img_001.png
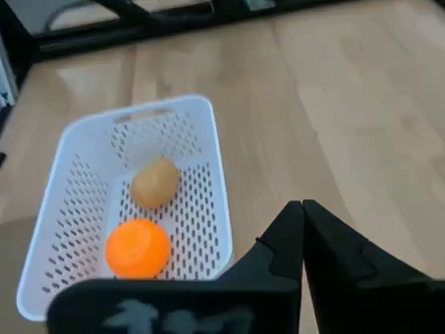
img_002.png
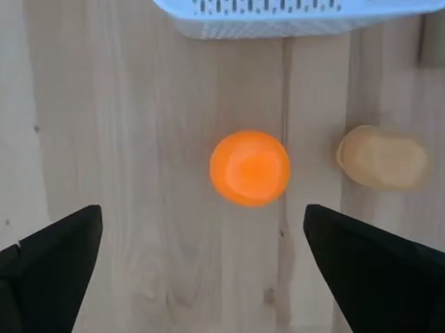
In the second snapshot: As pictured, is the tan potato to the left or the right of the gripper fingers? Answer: Right.
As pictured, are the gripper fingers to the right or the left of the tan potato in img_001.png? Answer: Right.
